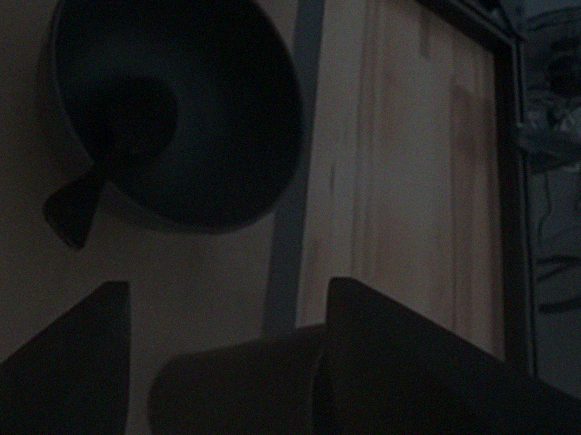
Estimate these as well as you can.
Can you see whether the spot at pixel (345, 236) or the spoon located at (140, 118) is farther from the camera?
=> Between the spot at pixel (345, 236) and the spoon located at (140, 118), the object deeper in the scene is the spot at pixel (345, 236).
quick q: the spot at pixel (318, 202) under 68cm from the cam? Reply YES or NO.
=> YES
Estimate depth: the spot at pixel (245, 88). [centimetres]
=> In camera coordinates, the spot at pixel (245, 88) has a depth of 38.8cm.
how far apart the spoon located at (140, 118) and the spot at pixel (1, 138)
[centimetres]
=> The direct distance between the spoon located at (140, 118) and the spot at pixel (1, 138) works out to 7.6cm.
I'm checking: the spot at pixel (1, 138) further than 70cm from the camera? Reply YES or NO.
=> NO
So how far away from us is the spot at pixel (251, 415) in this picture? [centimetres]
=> The range from the camera to the spot at pixel (251, 415) is 28.2cm.
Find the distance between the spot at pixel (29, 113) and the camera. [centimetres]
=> The depth of the spot at pixel (29, 113) is 33.7cm.
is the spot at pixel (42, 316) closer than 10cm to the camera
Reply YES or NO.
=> NO
